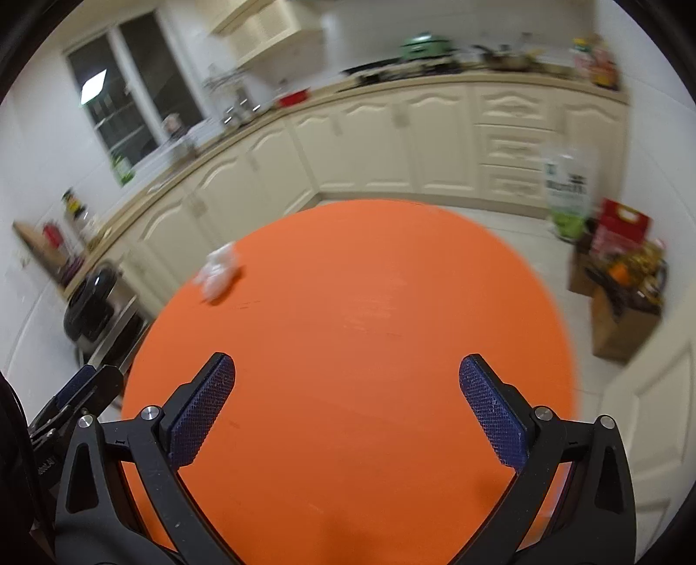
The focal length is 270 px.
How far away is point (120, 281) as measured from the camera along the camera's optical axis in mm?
620

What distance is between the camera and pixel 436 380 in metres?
0.198

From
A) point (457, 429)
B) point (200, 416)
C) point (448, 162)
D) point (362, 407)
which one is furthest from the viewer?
point (448, 162)

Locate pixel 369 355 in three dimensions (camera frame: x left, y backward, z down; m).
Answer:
(-0.021, -0.235, 0.066)

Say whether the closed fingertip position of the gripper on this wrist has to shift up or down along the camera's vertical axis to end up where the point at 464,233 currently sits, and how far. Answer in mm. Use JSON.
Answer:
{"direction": "up", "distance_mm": 96}

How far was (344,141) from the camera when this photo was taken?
154.6 cm

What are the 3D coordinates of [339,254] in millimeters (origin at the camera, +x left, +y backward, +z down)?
(8, -352, -37)

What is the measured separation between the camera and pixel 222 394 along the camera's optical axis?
0.099 metres

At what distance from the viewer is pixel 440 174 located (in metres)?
1.386

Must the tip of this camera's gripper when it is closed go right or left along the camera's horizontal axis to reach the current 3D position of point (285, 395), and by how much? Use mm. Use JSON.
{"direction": "left", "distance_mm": 57}

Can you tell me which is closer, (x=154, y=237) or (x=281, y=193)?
(x=154, y=237)

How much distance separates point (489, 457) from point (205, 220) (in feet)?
5.152

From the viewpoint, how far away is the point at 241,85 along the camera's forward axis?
1731mm

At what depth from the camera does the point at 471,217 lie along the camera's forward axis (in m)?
1.388

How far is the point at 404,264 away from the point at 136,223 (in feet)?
4.426

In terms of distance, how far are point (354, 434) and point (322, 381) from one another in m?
0.060

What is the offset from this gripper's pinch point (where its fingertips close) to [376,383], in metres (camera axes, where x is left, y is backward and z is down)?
(-0.025, -0.084, 0.048)

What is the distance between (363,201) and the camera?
1.411ft

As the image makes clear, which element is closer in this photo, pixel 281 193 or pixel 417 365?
pixel 417 365

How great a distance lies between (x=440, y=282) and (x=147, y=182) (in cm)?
199.3

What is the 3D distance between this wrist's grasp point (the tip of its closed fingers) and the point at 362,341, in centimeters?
12.2

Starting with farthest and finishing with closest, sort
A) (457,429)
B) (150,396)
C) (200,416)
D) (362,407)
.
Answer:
1. (150,396)
2. (362,407)
3. (457,429)
4. (200,416)

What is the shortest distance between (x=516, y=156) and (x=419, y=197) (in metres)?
0.684

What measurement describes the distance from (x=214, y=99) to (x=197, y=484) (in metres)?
2.404

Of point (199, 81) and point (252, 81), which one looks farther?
point (252, 81)

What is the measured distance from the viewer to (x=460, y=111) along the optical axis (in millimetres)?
1044

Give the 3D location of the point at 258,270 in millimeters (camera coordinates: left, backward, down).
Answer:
(131, -390, -17)
